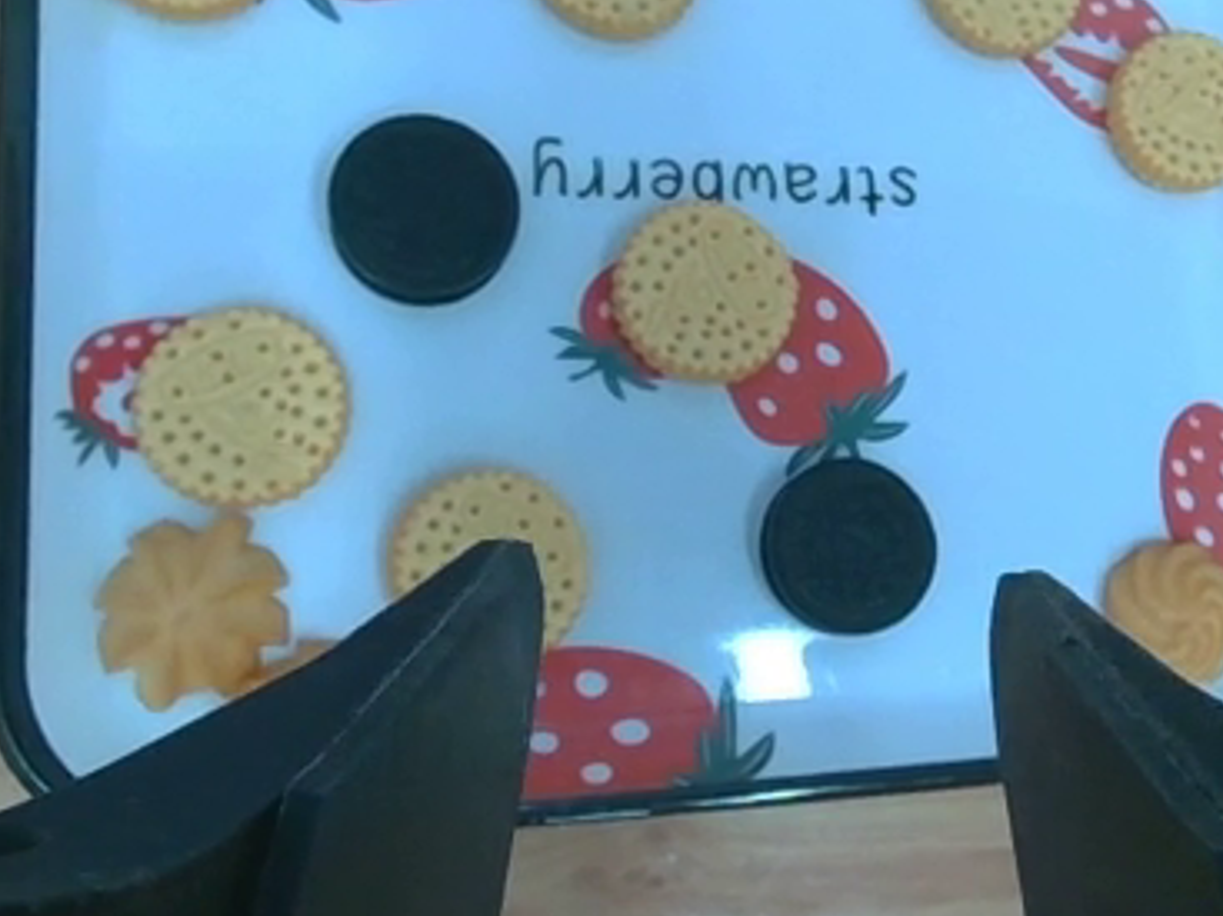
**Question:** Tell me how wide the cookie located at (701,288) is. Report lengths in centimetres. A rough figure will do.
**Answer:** I'd put it at 5 centimetres.

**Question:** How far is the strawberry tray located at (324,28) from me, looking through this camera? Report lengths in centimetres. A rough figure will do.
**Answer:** It's 36 centimetres away.

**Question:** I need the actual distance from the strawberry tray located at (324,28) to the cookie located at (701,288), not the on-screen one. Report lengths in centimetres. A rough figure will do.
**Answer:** Approximately 12 centimetres.

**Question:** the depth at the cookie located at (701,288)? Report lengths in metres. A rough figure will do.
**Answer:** Close to 0.37 metres.

